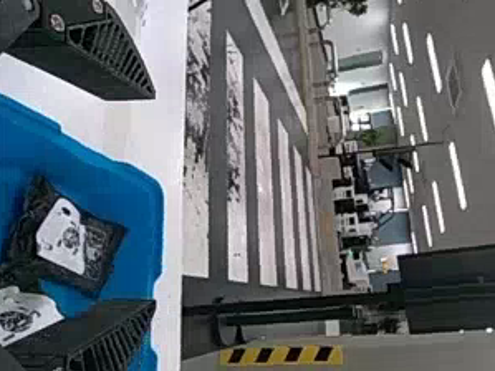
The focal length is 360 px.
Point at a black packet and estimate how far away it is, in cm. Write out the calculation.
Location: (83, 239)
Endpoints: (16, 223), (112, 259)
Span in pixels = √((112 − 16)² + (259 − 223)²) = 103 px
Real span ≈ 11.0 cm
Distance from the camera = focal length × real span ÷ span in pixels = 360 × 11.0 ÷ 103 = 38.4 cm
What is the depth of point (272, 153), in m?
4.295
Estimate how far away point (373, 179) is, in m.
8.507
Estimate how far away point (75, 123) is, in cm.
43.0
